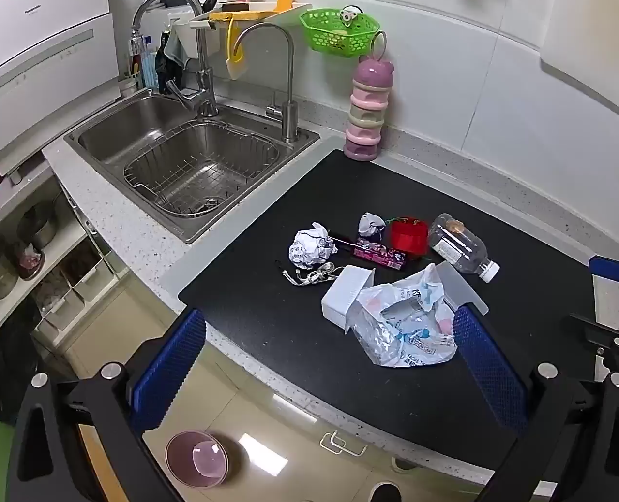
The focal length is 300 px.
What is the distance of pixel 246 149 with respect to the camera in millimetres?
689

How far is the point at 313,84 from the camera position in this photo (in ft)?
2.084

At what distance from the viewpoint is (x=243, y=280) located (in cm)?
41.1

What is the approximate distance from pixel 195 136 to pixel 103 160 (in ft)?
1.358

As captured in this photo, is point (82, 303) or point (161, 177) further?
point (82, 303)

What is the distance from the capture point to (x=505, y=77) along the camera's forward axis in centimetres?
38.6

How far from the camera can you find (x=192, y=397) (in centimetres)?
101.8

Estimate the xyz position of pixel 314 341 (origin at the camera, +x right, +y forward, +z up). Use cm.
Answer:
(0.5, 35.9, -11.3)

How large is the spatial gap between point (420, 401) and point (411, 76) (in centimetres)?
57.0

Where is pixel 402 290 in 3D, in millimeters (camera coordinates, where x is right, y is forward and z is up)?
(108, 333, -47)

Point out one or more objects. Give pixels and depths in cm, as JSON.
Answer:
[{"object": "pink stacked container", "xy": [369, 110], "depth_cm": 51.3}, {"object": "steel sink", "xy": [190, 163], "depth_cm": 75.3}]

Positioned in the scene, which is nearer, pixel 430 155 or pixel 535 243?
pixel 535 243

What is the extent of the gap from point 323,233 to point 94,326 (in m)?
1.376

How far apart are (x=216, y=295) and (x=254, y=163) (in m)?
0.417

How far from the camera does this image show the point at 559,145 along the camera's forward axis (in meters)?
0.396

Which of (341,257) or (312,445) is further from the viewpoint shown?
(312,445)

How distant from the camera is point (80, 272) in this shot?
1.094 meters

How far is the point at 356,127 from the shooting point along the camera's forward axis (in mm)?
550
